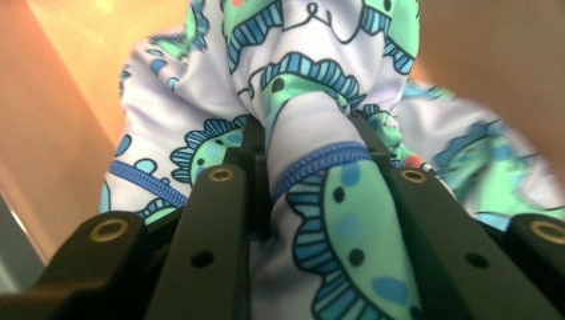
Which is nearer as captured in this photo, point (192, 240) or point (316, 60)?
point (192, 240)

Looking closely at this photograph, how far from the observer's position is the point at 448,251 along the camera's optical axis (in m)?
0.06

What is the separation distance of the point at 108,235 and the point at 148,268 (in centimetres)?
1.2

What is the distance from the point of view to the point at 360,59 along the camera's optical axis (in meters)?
0.10

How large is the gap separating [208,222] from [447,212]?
0.05 m

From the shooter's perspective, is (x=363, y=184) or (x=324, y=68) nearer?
(x=363, y=184)

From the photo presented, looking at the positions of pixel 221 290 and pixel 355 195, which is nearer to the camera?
pixel 221 290

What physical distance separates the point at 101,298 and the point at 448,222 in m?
0.07

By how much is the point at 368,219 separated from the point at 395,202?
0.037 ft

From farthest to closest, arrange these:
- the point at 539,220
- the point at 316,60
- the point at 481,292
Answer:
the point at 316,60, the point at 539,220, the point at 481,292

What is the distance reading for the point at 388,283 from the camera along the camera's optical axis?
6.0cm

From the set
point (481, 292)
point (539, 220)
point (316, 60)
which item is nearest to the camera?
point (481, 292)

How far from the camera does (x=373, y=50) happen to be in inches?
3.84

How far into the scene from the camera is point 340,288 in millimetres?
62

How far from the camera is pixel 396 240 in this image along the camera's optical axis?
0.07 metres

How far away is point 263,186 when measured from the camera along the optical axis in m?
0.09

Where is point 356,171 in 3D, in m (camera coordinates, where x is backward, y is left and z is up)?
(-0.071, -0.019, -0.003)

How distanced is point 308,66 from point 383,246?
57mm

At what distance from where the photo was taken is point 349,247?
2.54 inches

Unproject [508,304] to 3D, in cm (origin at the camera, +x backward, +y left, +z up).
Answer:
(-4.6, -3.7, -2.3)

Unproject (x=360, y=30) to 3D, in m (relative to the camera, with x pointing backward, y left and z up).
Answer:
(-0.095, -0.026, 0.043)

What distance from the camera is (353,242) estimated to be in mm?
65
